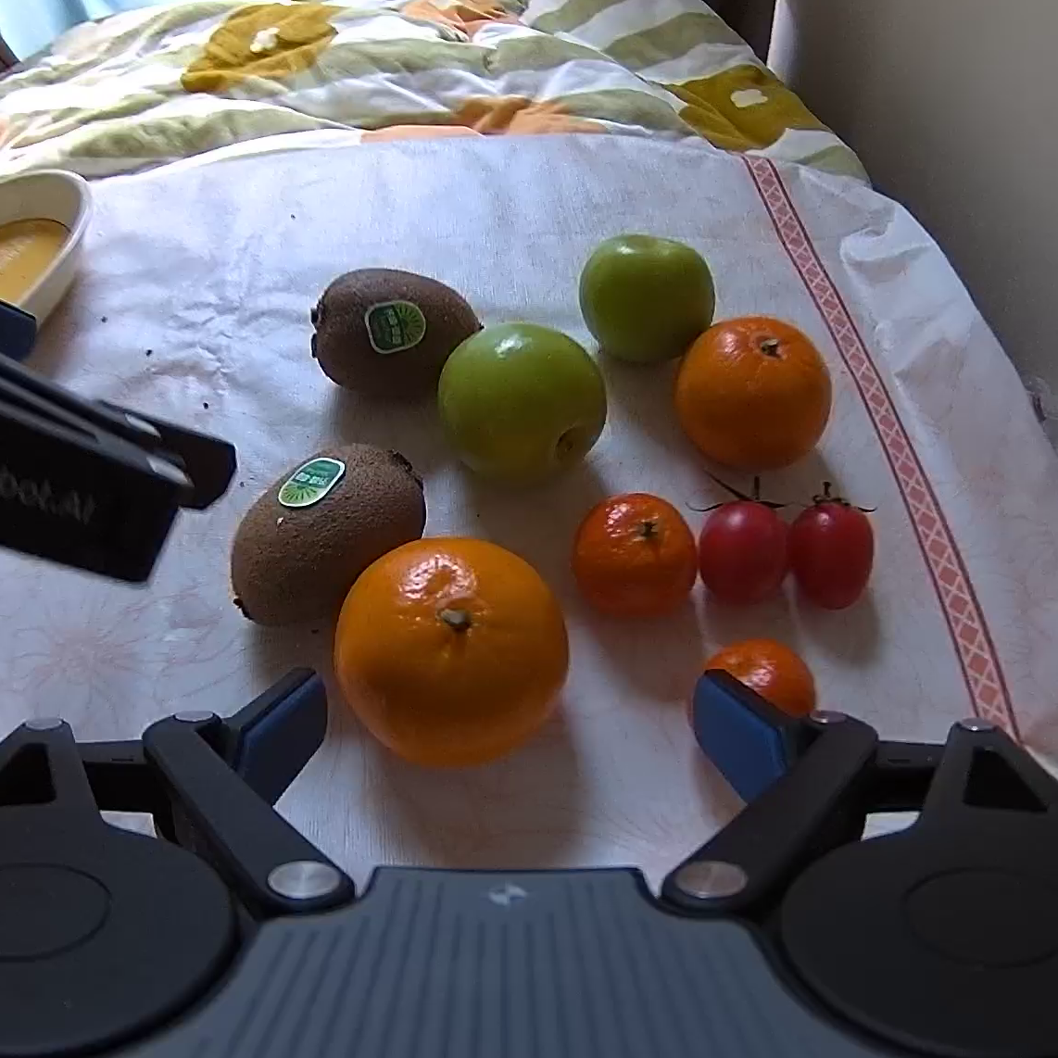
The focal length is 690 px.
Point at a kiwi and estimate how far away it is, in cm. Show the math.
Location: (347, 504)
Opposite edges: (239, 607), (403, 457)
Size in the image = √((403 - 239)² + (607 - 457)²) = 222 px
Actual size ≈ 6.8 cm
Depth = focal length · actual size / size in the image = 690 · 6.8 / 222 = 21.1 cm
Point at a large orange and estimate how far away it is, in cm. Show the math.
Location: (450, 638)
Opposite edges: (334, 651), (567, 651)
Size in the image = 567 - 334 = 233 px
Actual size ≈ 5.9 cm
Depth = focal length · actual size / size in the image = 690 · 5.9 / 233 = 17.5 cm
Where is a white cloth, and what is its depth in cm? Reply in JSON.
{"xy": [996, 612], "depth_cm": 21.3}
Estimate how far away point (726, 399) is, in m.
0.228
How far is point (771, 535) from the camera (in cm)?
20.7
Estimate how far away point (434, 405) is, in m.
0.264
